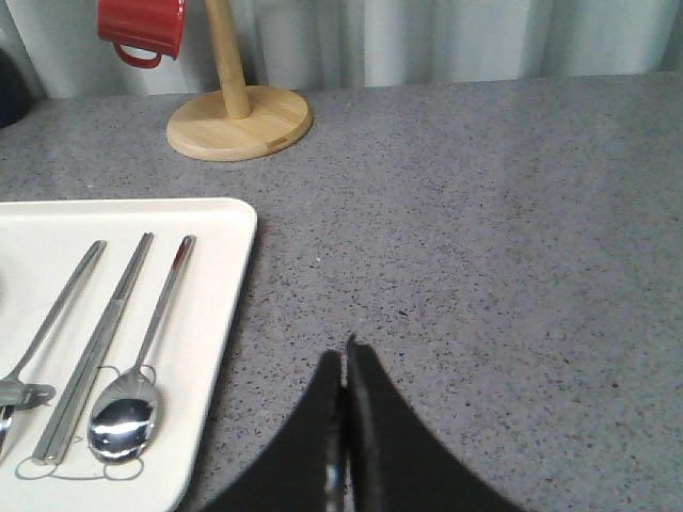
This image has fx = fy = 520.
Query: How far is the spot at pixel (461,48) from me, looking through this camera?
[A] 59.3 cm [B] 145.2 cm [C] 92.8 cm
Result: A
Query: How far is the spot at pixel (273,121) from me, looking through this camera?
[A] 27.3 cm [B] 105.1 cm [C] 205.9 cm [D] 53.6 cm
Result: D
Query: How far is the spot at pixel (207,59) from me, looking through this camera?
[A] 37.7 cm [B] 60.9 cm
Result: B
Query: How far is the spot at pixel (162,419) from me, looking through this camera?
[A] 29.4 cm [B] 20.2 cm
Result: A
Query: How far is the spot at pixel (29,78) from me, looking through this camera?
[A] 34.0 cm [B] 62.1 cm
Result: B
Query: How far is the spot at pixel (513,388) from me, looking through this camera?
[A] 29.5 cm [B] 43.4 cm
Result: A
